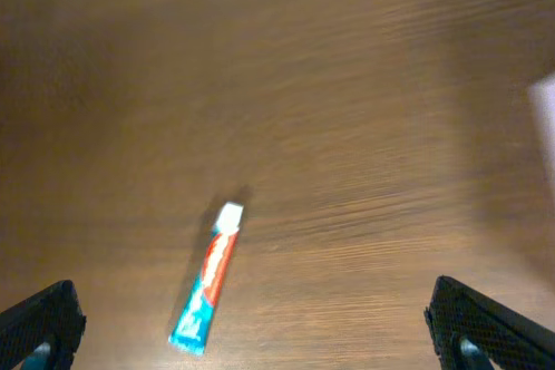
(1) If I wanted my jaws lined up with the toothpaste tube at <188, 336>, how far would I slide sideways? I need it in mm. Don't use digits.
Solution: Sixty-four millimetres left
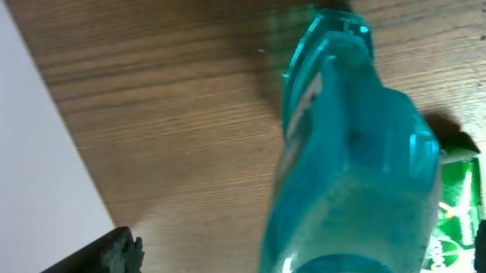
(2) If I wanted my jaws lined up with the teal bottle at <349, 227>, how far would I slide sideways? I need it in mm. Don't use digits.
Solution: Eleven millimetres right
